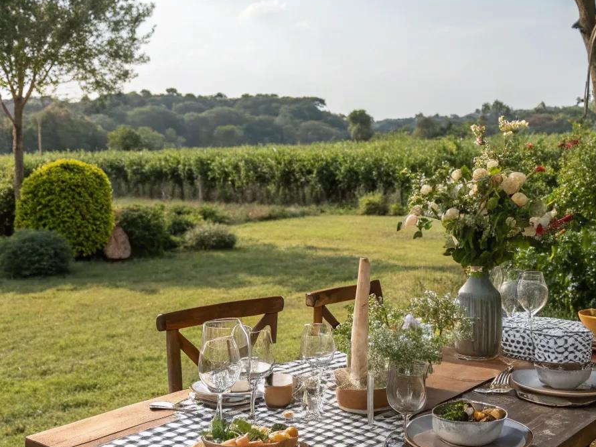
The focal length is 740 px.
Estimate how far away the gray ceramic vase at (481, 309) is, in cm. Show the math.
Opposite edges: (480, 270), (477, 359)
Physical size ≈ 28.1 cm
Size in pixels = √((480 − 477)² + (359 − 270)²) = 89 px
Depth = focal length × physical size / size in pixels = 740 × 28.1 / 89 = 233.6 cm
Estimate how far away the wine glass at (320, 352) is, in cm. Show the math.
Opposite edges: (324, 322), (320, 382)
Physical size ≈ 15.6 cm
Size in pixels = √((324 − 320)² + (382 − 322)²) = 60 px
Depth = focal length × physical size / size in pixels = 740 × 15.6 / 60 = 192.4 cm
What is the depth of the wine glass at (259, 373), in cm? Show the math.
Opposite edges: (264, 327), (253, 418)
Physical size ≈ 23.9 cm
Size in pixels = √((264 − 253)² + (418 − 327)²) = 92 px
Depth = focal length × physical size / size in pixels = 740 × 23.9 / 92 = 192.2 cm
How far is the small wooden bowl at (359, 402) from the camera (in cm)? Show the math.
Opposite edges: (336, 400), (388, 401)
Physical size ≈ 12.9 cm
Size in pixels = √((388 − 336)² + (401 − 400)²) = 52 px
Depth = focal length × physical size / size in pixels = 740 × 12.9 / 52 = 183.6 cm
